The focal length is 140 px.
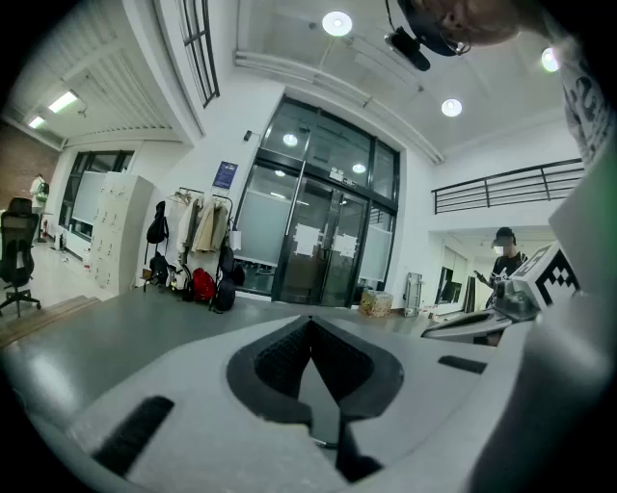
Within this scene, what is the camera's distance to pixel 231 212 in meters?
2.146

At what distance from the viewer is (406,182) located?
335.6cm

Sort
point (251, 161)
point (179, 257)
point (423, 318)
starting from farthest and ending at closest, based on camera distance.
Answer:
1. point (423, 318)
2. point (251, 161)
3. point (179, 257)

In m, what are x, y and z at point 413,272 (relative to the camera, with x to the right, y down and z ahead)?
(2.762, 0.821, 3.279)

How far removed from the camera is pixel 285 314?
2168 mm

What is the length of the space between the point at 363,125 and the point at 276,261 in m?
4.150

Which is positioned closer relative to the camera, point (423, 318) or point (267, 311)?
point (267, 311)

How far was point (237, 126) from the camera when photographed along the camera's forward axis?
6.905 ft

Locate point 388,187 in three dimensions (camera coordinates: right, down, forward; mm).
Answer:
(2216, -1494, 3585)

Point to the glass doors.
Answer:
(318, 242)

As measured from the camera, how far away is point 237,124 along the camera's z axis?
6.897ft

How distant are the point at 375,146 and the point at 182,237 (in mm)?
4725

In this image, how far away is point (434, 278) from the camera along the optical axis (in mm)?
3605

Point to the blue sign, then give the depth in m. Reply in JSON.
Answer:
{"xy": [227, 174], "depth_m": 2.085}

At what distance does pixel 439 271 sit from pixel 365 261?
2.955 meters

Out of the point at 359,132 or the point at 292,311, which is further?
the point at 359,132

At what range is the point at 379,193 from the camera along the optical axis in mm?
3469

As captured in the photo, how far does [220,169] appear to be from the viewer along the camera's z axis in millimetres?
2045

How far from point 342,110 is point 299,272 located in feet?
13.307
